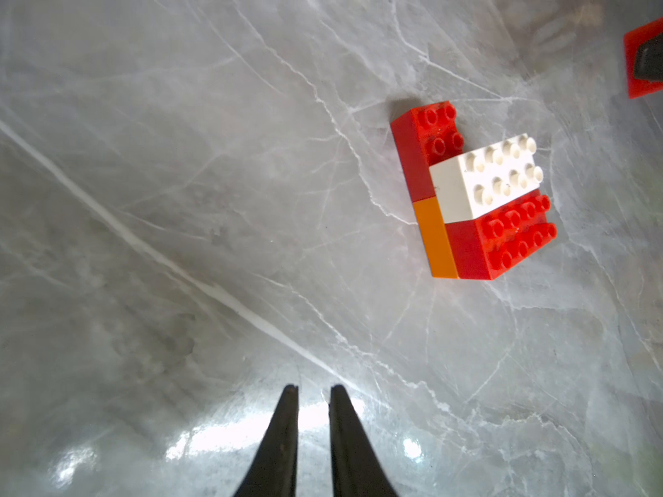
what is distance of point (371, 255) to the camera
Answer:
16.5 cm
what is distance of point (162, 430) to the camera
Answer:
11.2 cm
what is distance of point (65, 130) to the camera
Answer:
10.1 cm
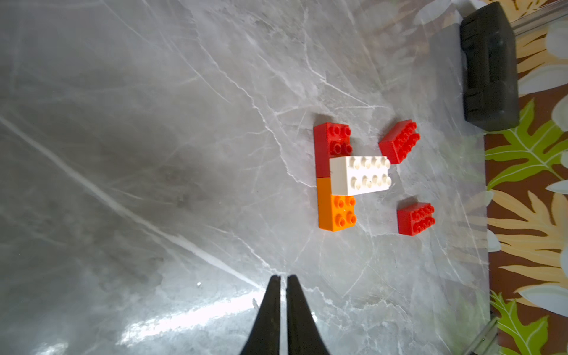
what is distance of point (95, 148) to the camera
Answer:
11.1 cm
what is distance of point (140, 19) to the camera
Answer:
12.5 cm
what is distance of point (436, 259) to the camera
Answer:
35.0 cm
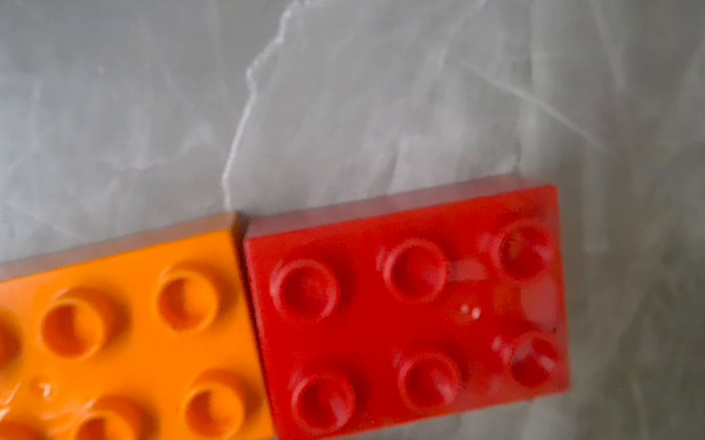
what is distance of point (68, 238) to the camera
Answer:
9.7 cm
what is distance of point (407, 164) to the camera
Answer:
10.4 cm
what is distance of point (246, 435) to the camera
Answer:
8.6 cm
